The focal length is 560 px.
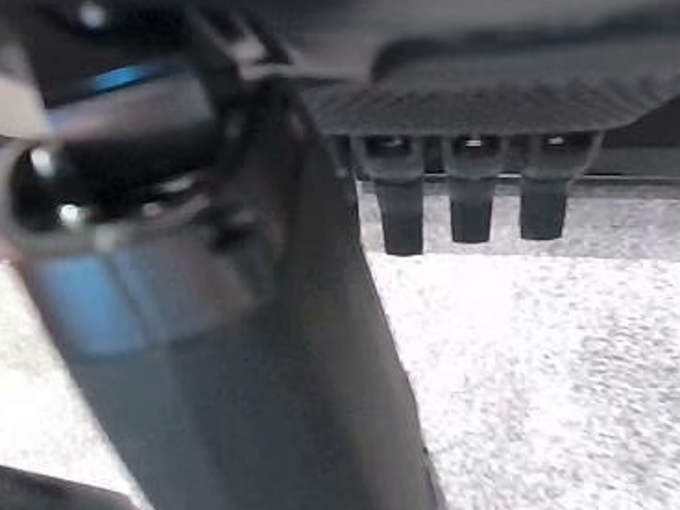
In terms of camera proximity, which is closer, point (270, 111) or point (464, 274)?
point (270, 111)

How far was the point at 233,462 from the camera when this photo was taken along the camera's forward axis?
0.06 metres

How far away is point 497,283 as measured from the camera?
0.51 metres

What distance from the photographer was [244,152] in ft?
0.17

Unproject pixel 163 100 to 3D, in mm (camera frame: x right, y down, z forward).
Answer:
(-15, -13, 52)

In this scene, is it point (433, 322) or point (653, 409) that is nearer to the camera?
point (653, 409)

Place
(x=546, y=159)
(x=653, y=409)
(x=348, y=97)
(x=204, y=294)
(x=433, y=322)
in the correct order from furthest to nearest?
(x=433, y=322) > (x=653, y=409) > (x=546, y=159) > (x=348, y=97) > (x=204, y=294)

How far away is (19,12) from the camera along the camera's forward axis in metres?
0.05

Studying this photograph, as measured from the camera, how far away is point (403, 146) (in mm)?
124

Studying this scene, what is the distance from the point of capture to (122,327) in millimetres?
49

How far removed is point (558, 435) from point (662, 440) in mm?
82

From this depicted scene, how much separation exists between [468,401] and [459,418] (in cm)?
1.6

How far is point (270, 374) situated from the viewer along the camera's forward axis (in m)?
0.05

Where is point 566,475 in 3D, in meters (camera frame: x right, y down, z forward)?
(0.180, 0.177, 0.417)

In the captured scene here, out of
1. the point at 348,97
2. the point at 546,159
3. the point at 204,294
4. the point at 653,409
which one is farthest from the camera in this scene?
the point at 653,409

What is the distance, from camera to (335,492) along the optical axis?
6.0 centimetres

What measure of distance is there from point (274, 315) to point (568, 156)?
89mm

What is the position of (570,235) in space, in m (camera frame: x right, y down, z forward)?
(0.223, -0.020, 0.517)

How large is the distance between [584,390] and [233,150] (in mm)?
466

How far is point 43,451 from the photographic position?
544 mm

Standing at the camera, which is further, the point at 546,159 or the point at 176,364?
the point at 546,159

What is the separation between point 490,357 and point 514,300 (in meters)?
0.06

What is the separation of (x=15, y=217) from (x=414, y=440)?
5.2cm
